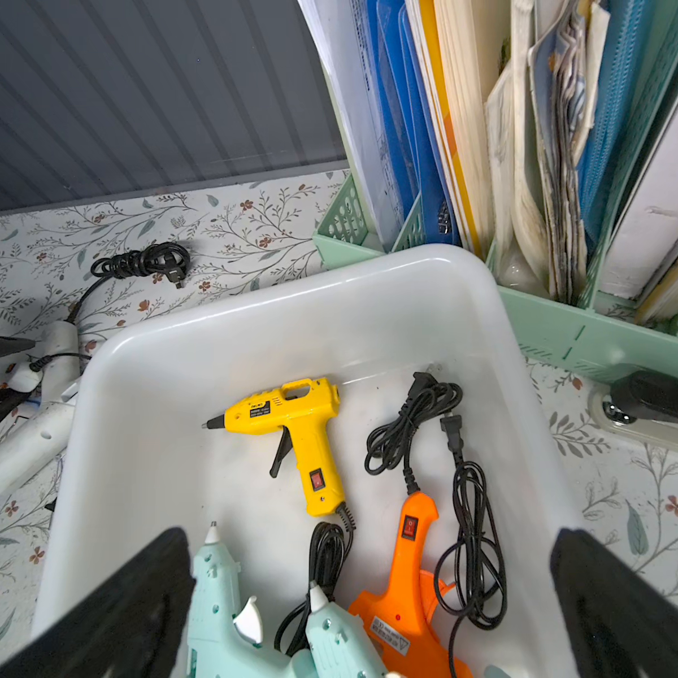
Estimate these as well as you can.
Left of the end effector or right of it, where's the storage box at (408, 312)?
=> right
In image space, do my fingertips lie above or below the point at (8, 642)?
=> above
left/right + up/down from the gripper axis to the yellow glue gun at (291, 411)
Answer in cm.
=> left: 8.1, down: 12.5
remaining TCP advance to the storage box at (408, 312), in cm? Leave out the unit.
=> 22.9
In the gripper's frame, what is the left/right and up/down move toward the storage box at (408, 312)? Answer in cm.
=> right: 2.2, down: 4.0
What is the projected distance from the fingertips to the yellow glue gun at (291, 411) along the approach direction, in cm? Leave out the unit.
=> 21.5
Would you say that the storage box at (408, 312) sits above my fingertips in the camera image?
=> yes
